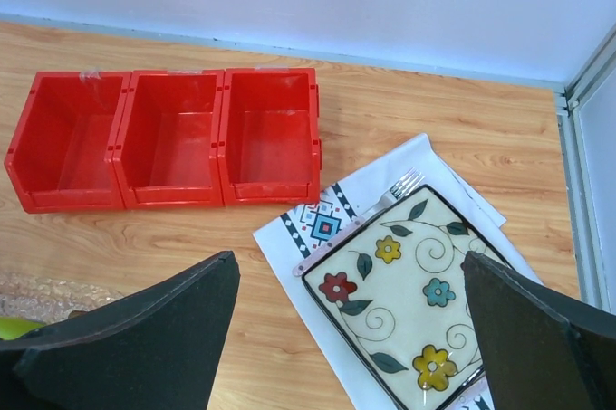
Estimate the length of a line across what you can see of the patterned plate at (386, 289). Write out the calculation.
Real size ≈ 21.2 cm
Opposite edges: (358, 354), (492, 246)
Size in the image = sqrt((492 - 358)^2 + (354 - 246)^2) = 172 px
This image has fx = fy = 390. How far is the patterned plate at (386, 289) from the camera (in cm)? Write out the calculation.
Distance = focal length * real size / size in the image = 390 * 21.2 / 172 = 48.1 cm
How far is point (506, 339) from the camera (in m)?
0.109
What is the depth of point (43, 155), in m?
0.491
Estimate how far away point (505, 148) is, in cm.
58.1
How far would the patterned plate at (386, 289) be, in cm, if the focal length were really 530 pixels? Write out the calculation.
Distance = focal length * real size / size in the image = 530 * 21.2 / 172 = 65.3 cm
